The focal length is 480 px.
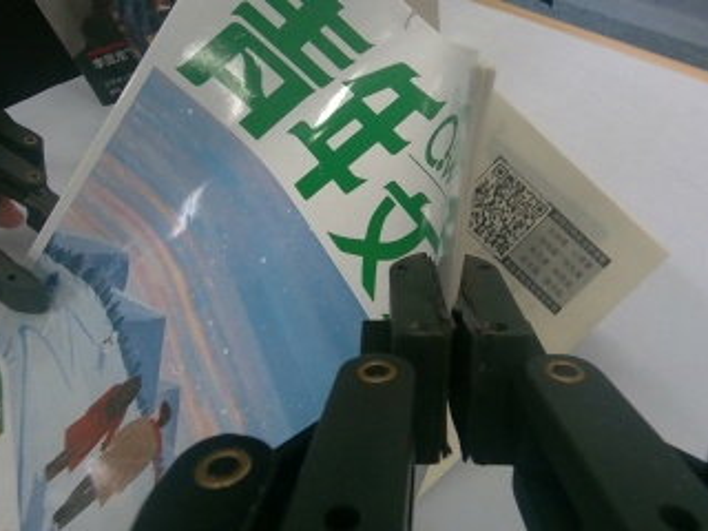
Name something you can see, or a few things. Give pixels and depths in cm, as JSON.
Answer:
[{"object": "magazine", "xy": [251, 255], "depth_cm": 17.9}]

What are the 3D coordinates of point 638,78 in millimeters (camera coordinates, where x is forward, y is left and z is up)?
(316, -198, 130)

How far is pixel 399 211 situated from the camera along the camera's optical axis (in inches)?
6.32

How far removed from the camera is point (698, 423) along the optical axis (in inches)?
7.08

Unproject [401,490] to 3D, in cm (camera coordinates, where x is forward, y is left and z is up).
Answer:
(5.0, -0.5, -2.4)

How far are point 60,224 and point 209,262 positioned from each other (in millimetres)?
85

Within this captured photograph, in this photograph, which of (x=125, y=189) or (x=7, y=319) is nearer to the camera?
(x=125, y=189)

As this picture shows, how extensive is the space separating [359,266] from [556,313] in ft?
0.267

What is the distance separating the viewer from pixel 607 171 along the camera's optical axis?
0.269m

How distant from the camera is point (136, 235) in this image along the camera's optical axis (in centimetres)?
20.7

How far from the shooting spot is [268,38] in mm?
184

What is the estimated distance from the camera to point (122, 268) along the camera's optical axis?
209 millimetres

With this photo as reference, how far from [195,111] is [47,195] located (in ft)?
0.326

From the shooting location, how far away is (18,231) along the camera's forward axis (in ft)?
1.082

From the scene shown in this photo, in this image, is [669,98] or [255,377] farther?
[669,98]

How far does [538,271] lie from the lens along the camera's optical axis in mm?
180

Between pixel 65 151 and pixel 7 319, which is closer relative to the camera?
pixel 7 319

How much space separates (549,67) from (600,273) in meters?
0.229
